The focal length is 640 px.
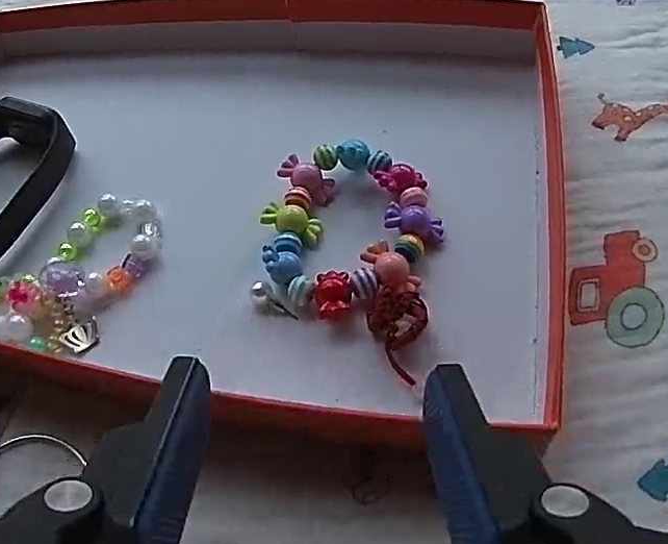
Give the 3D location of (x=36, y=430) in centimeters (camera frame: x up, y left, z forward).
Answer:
(-5.5, 9.8, 19.2)

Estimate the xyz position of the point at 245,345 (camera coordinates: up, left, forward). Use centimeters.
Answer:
(-2.4, 2.8, 20.3)

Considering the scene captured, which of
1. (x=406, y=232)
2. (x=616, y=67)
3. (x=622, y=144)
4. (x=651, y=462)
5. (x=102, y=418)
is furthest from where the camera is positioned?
(x=616, y=67)

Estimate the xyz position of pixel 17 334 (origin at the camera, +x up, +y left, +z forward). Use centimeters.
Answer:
(-2.4, 10.9, 20.2)

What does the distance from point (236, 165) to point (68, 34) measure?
14.8 centimetres

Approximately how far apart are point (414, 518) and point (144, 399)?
3.39 inches

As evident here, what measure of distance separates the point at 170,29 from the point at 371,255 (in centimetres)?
17.5

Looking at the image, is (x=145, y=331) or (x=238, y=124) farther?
(x=238, y=124)

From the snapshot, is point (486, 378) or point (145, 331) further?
point (145, 331)

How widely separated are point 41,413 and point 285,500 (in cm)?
8.9

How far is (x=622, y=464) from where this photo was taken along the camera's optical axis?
0.544 ft

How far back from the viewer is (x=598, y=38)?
0.28 metres

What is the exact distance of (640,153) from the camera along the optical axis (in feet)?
0.76

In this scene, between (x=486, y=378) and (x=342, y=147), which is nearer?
(x=486, y=378)

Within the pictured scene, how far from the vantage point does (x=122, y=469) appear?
0.09m

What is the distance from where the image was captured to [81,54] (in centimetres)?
31.5

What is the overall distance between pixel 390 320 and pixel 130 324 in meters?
0.09

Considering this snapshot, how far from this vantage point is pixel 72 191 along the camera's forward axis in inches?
9.99

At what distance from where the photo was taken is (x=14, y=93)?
30.4 cm

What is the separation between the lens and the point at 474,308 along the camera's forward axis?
202 mm

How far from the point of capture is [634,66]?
26.2 cm

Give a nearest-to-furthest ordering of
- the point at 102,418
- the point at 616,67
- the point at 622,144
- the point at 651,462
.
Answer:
the point at 651,462 → the point at 102,418 → the point at 622,144 → the point at 616,67

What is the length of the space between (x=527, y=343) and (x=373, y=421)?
0.06 m
